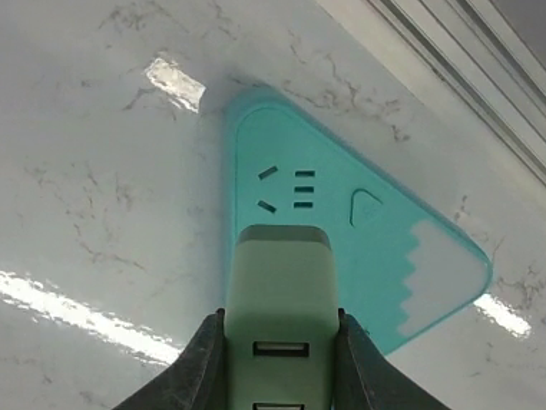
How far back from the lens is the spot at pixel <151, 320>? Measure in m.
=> Estimated at 0.254 m.
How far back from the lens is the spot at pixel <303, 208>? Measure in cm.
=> That's 22.0 cm.
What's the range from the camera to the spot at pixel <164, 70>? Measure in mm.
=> I'd say 221 mm.
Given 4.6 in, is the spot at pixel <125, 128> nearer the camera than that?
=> nope
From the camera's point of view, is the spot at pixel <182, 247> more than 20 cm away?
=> yep
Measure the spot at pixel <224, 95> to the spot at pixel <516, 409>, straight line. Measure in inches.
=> Best guess: 11.5 in.
